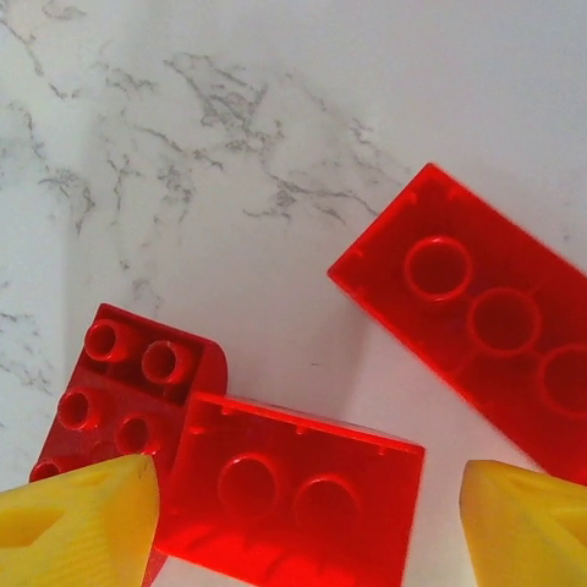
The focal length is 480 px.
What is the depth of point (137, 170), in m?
0.144
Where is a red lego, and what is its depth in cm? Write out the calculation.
Position in the image: (569, 372)
Edge pixels: (462, 396), (575, 268)
Span in pixels = √((575 − 462)² + (396 − 268)²) = 171 px
Real span ≈ 3.1 cm
Depth = focal length × real span ÷ span in pixels = 480 × 3.1 ÷ 171 = 8.7 cm
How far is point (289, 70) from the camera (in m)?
0.138
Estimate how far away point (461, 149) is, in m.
0.121
